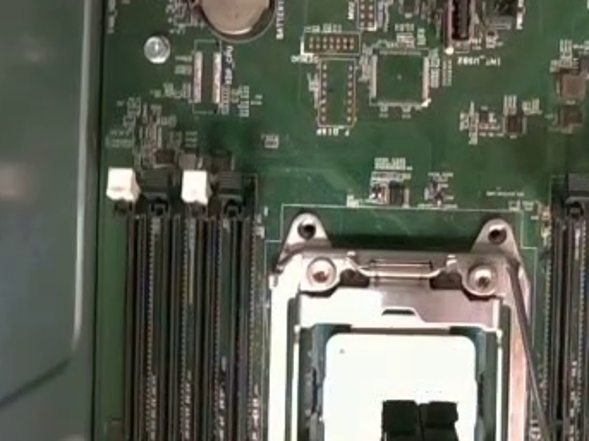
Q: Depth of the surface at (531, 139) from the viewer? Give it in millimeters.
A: ~194 mm
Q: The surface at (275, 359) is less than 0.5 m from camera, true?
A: yep
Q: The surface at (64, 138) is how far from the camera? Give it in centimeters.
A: ~19.5 cm
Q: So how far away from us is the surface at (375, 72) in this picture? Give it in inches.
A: ~7.8 in
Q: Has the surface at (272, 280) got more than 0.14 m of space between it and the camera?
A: yep
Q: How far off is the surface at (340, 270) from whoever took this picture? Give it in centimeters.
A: ~19.8 cm
